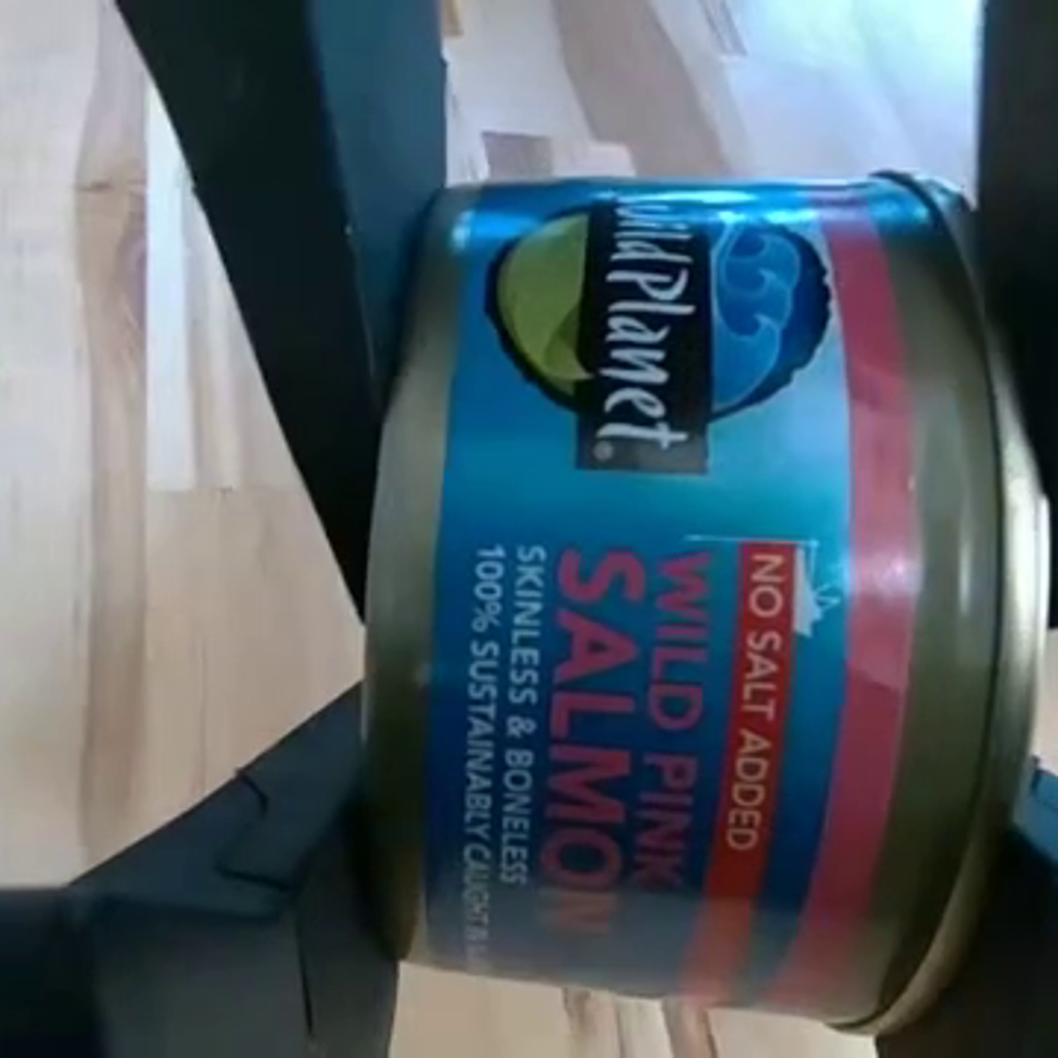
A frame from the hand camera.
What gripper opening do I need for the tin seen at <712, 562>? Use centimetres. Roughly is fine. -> Something like 5 cm.
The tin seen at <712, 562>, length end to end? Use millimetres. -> I'd put the tin seen at <712, 562> at 65 mm.
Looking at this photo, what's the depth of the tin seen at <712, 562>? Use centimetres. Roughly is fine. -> Roughly 6 cm from the viewpoint.
